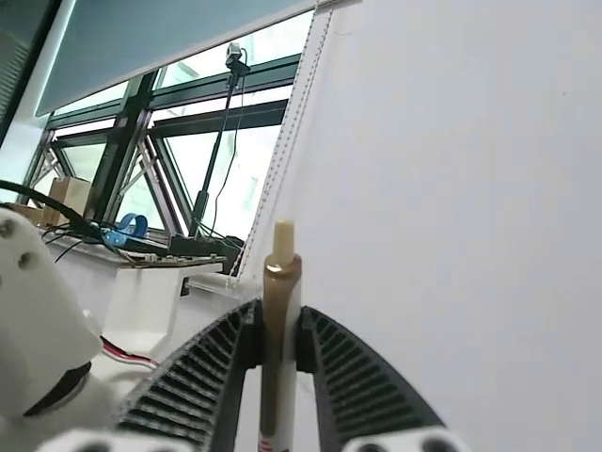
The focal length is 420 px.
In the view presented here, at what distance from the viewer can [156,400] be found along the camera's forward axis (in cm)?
8.4

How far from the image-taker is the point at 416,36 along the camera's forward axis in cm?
59.2

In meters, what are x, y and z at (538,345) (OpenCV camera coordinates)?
(0.212, 0.110, 0.396)

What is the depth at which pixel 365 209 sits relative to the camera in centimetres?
56.2

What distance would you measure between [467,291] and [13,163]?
188.0cm

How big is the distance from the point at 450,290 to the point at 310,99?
0.39 m

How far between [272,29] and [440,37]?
1.862 ft

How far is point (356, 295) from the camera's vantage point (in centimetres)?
53.3

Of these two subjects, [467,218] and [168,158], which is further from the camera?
[168,158]

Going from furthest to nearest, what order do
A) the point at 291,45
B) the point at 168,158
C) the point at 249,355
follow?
the point at 168,158, the point at 291,45, the point at 249,355

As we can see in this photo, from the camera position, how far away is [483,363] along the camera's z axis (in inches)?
16.48

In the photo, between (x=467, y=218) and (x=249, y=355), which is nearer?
(x=249, y=355)

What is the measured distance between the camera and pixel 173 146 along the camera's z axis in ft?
4.19

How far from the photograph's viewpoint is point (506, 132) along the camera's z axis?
47.4 cm

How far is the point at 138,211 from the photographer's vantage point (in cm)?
129.0

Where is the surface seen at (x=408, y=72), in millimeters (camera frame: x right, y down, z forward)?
(135, -210, 581)

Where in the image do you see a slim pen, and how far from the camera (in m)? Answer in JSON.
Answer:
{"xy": [279, 274], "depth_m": 0.113}

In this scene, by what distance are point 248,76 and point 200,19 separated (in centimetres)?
17.8
